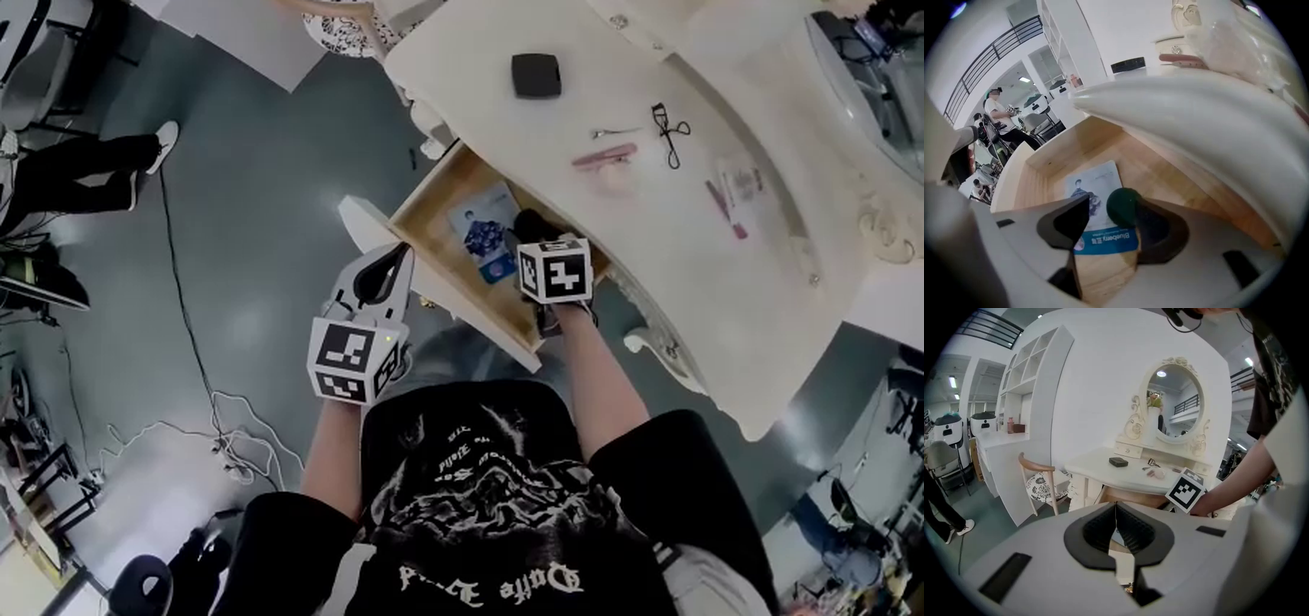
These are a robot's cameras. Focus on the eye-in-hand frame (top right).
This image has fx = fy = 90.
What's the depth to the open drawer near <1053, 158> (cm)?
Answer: Looks like 19.5 centimetres.
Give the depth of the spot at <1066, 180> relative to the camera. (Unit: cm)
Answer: Roughly 18.8 centimetres from the viewpoint.
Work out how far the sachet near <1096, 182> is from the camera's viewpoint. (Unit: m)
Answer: That's 0.159 metres.
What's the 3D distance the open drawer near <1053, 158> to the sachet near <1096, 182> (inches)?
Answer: Close to 4.9 inches.
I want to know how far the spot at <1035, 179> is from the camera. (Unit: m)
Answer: It's 0.168 metres away.
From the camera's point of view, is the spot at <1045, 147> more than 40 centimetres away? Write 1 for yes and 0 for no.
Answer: 0
